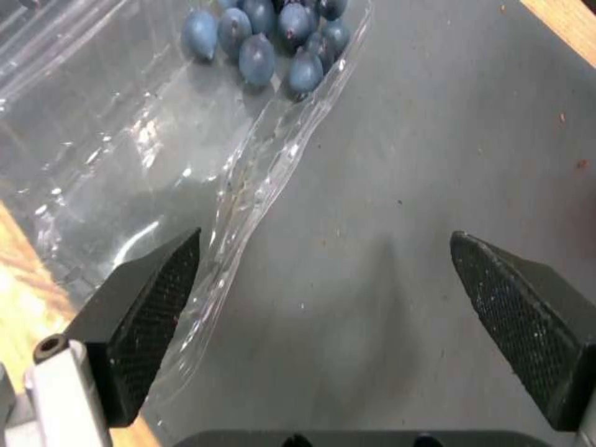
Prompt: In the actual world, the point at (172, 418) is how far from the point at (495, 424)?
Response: 14.4 cm or so.

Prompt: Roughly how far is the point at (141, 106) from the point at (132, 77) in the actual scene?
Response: Approximately 1.6 cm.

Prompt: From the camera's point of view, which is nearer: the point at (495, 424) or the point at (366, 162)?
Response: It looks like the point at (495, 424) is nearer.

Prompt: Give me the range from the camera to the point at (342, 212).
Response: 16.3 cm from the camera.

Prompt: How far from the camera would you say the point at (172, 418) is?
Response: Estimated at 11.4 cm.

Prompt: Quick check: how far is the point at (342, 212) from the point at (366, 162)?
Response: Close to 3.2 cm.

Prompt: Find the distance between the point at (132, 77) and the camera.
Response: Looks like 16.2 cm.

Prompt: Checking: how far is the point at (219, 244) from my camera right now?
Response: 14.1 cm.

